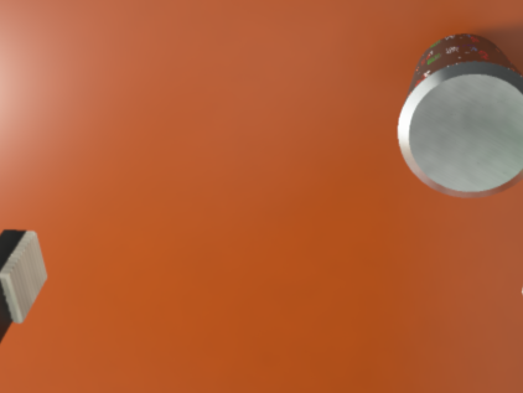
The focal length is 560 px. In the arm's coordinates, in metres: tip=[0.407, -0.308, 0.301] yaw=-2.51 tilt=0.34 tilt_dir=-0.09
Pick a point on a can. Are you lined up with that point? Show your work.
Can: at (471, 119)
Spot straight below the gripper: (387, 79)
Error right in the picture ≈ 0.041 m
Error up in the picture ≈ 0.008 m (measured in the arm's xy plane; from this camera angle, the point appears below the landing spot)
Picture right, in the arm's axes = (cos(yaw), sin(yaw)) = (cos(-2.51), sin(-2.51)) = (-0.807, -0.590)
Picture up, in the arm's axes = (-sin(yaw), cos(yaw)) = (0.590, -0.807)
Move = error right · picture right + error up · picture up = 0.041 · (-0.807, -0.590) + 0.008 · (0.590, -0.807) = (-0.028, -0.031) m
New position = tip + move = (0.407, -0.308) + (-0.028, -0.031) = (0.379, -0.339) m
Length of the move = √((-0.028)² + (-0.031)²) = 0.042 m
Lined up (within 0.02 m)? 0.042 ≥ 0.02, so no
